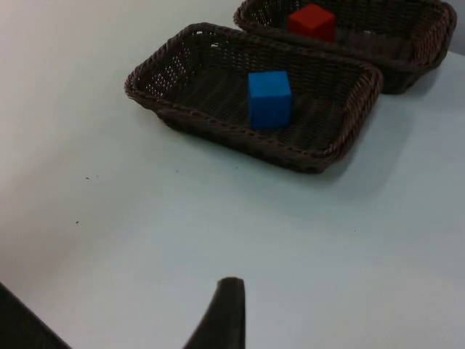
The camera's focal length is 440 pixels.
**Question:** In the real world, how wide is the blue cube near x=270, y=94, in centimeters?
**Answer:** The physical width of the blue cube near x=270, y=94 comes out to 5.2 cm.

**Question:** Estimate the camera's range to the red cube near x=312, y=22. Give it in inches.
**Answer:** From the viewpoint of this photo, the red cube near x=312, y=22 is 24.8 in away.

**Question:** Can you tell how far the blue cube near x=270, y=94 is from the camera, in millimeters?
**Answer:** From the lens, the blue cube near x=270, y=94 is about 532 mm away.

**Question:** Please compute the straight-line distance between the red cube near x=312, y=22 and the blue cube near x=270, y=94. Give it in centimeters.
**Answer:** From the red cube near x=312, y=22 to the blue cube near x=270, y=94 it is 17.1 cm.

